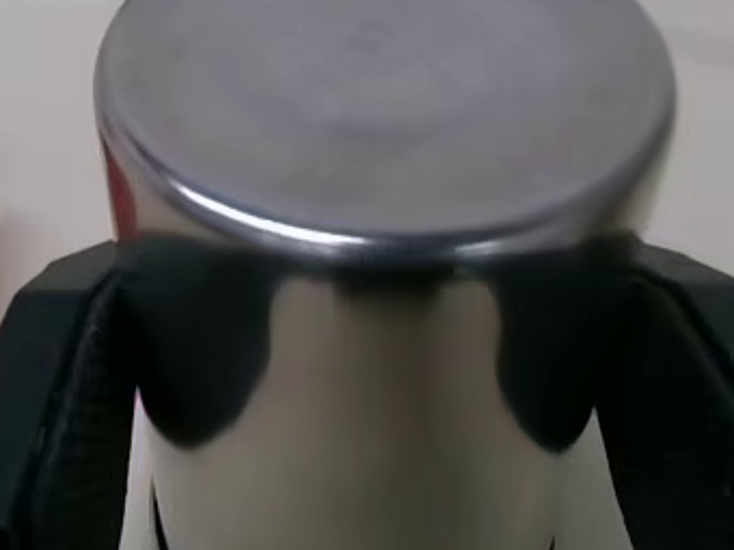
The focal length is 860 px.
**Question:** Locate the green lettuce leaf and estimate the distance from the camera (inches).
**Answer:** I can't tell, because I don't see any green lettuce leaf.

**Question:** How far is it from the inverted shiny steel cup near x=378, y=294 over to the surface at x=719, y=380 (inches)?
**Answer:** Around 1.1 inches.

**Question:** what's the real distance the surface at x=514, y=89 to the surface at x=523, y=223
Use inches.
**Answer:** I'd say 0.6 inches.

